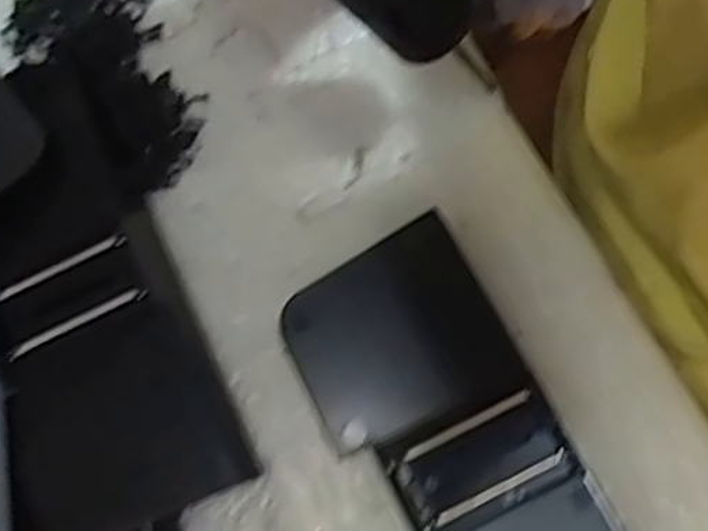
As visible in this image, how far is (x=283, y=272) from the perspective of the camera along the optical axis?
1.020ft

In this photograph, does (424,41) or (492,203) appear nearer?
(424,41)

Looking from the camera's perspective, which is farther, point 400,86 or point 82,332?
point 400,86

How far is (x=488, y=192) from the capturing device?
31.2cm

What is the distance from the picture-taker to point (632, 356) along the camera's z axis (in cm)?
29.1

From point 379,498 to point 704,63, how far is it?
0.583 ft

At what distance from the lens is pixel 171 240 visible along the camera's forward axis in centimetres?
31.3

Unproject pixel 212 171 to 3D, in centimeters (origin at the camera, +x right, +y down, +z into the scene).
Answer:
(-5.7, -3.8, 32.1)

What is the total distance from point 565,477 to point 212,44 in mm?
219

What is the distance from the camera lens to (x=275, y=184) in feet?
1.044

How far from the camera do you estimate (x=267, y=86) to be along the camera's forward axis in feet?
1.084

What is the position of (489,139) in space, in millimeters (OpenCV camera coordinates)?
(53, -50, 315)

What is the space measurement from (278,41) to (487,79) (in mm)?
90

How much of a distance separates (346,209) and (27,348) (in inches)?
4.99

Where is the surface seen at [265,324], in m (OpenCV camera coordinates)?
(-0.033, 0.022, 0.303)

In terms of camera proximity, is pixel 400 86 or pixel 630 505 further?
pixel 400 86

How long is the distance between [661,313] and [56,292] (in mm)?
253

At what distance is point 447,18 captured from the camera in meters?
0.256

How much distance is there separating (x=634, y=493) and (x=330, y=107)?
7.20 inches

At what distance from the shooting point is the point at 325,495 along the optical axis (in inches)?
11.20

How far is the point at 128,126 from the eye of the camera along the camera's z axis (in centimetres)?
32.3
